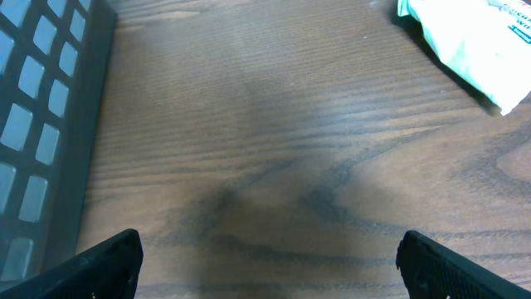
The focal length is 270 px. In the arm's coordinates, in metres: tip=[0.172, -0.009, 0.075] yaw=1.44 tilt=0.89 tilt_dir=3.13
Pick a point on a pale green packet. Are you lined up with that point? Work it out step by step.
Pale green packet: pixel (476, 29)
Going straight down, the gripper lands at: (284, 257)
Gap right in the picture ≈ 0.136 m
Gap up in the picture ≈ 0.141 m
Picture right, in the arm's axes = (cos(yaw), sin(yaw)) = (cos(1.44), sin(1.44)) = (0.130, 0.991)
Picture up, in the arm's axes = (-sin(yaw), cos(yaw)) = (-0.991, 0.130)
Move = gap right × picture right + gap up × picture up = 0.136 × (0.130, 0.991) + 0.141 × (-0.991, 0.130) = (-0.122, 0.153) m
Target = tip + move = (0.172, -0.009) + (-0.122, 0.153) = (0.050, 0.144) m
Distance to move = √((-0.122)² + 0.153²) = 0.196 m
Lined up (within 0.02 m)? 0.196 ≥ 0.02, so no
